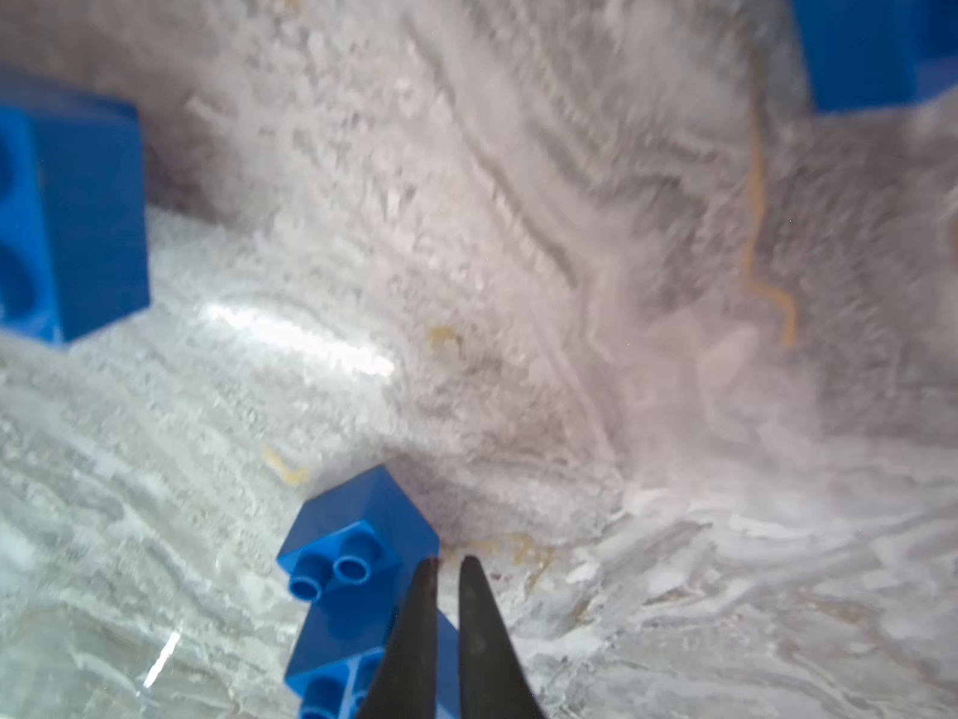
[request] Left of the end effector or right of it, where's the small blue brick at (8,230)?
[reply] left
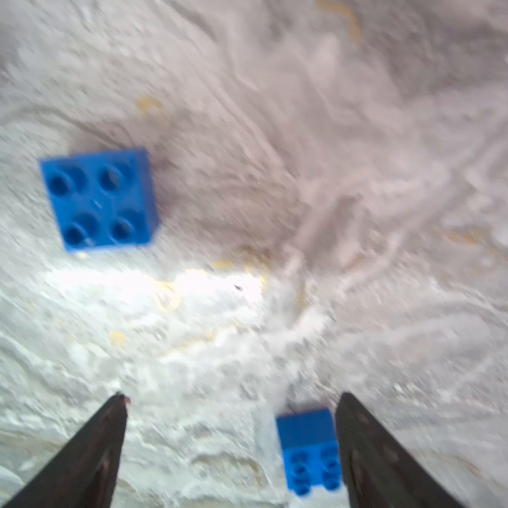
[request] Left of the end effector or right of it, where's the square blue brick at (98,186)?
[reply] left
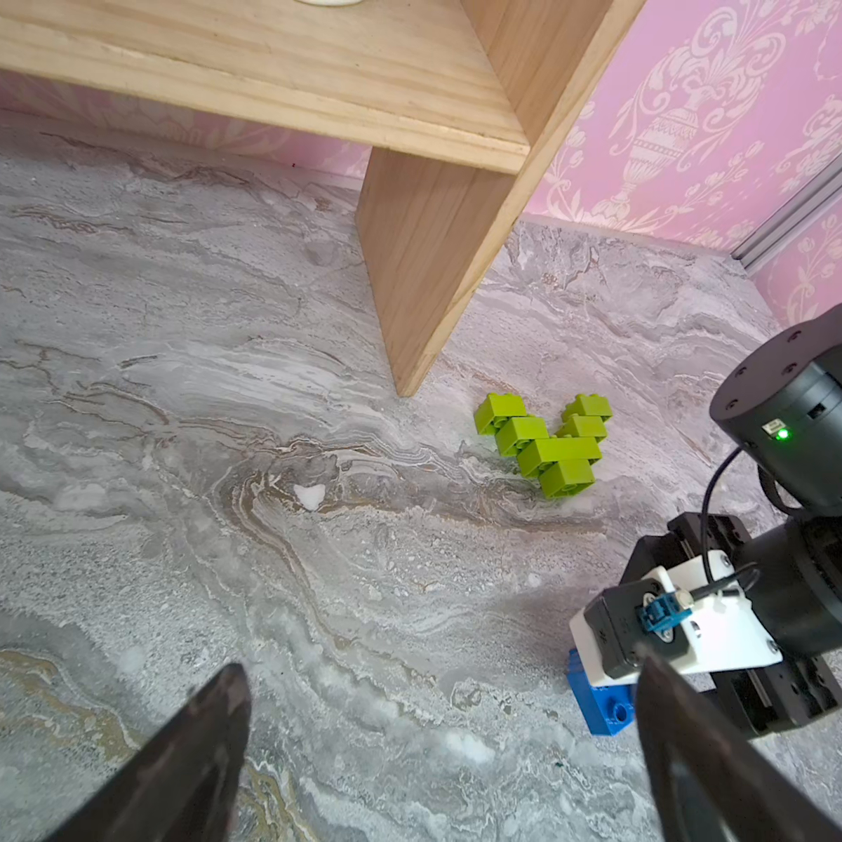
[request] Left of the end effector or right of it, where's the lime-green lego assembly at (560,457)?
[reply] right
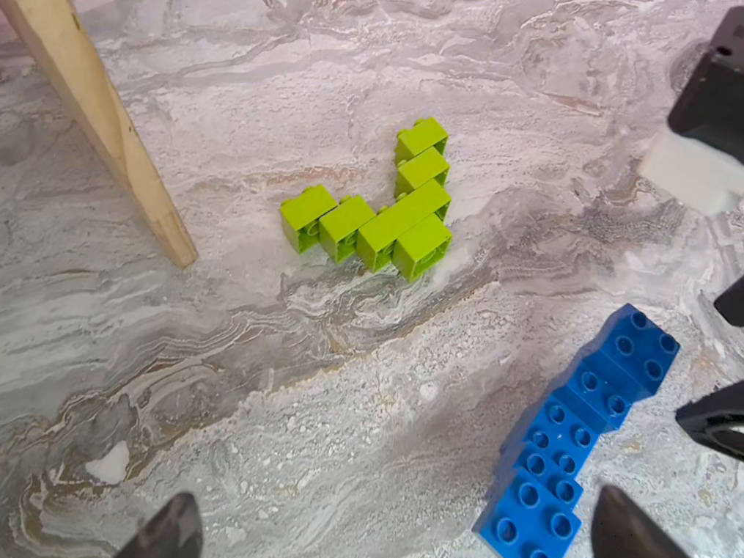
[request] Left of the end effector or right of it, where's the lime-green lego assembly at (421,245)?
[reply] right
